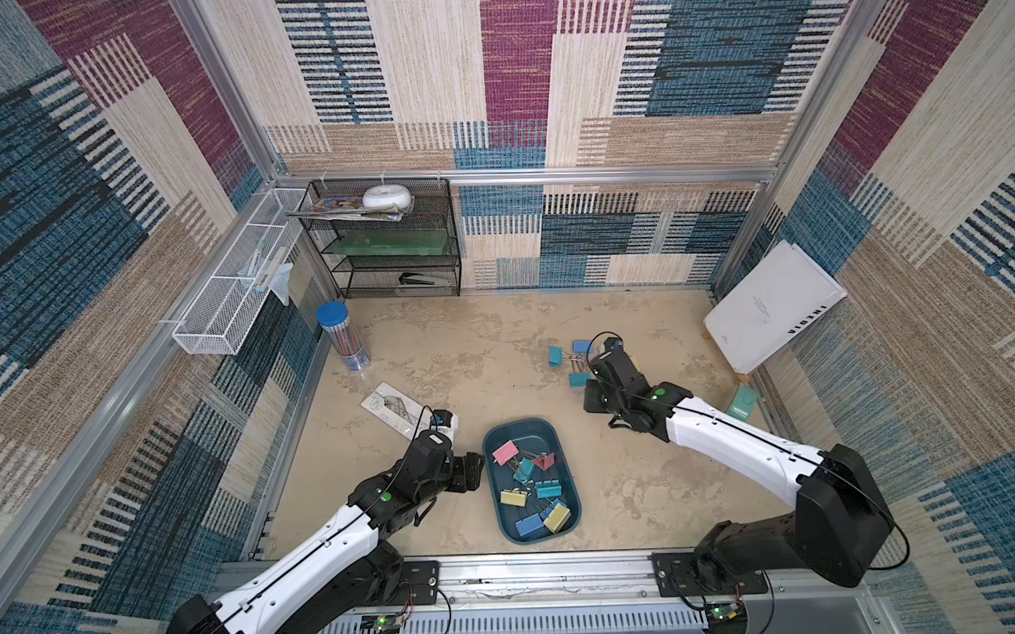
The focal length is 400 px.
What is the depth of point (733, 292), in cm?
99.3
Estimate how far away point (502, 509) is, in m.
0.825
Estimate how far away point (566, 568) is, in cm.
76.6
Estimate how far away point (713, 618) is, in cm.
72.7
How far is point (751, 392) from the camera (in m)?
0.857
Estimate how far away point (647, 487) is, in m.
0.861
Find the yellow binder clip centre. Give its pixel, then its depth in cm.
(515, 496), 82.6 cm
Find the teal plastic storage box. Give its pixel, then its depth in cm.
(535, 495), 84.4 cm
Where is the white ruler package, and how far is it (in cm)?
(403, 411), 97.5 cm
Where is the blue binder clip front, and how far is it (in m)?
(528, 525), 0.804 m
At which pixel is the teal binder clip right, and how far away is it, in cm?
(545, 488), 84.1 cm
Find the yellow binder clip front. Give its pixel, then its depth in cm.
(555, 521), 78.7 cm
